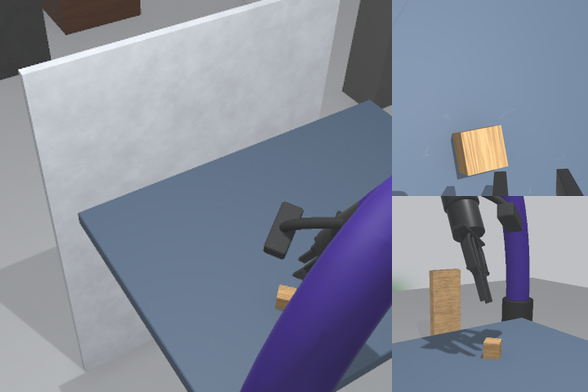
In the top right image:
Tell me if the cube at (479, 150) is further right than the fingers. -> no
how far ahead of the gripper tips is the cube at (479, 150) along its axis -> approx. 61 mm
